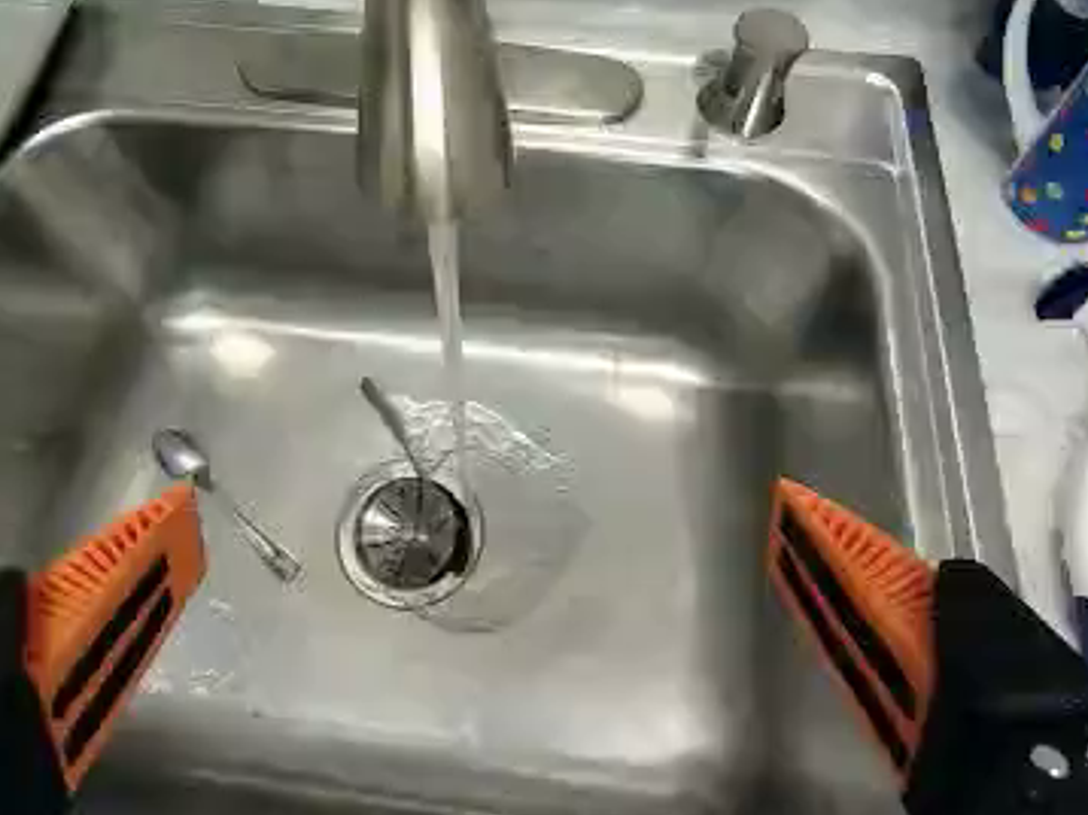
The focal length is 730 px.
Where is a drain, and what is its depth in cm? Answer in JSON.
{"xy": [408, 533], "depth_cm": 57.5}
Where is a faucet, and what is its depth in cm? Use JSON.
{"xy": [436, 144], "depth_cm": 22.4}
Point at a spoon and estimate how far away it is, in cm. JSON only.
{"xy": [180, 457], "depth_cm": 58.0}
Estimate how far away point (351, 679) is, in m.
0.529
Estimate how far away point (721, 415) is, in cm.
58.2
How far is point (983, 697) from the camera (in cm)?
11.1
